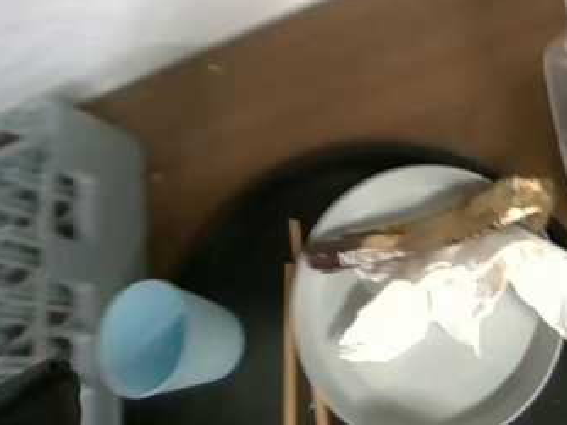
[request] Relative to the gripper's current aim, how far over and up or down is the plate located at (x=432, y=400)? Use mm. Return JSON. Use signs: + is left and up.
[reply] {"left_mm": -60, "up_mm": -206}
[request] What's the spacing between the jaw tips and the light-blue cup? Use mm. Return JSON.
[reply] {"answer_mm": 342}
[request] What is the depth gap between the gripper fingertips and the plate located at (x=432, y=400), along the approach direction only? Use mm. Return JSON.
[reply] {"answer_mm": 200}
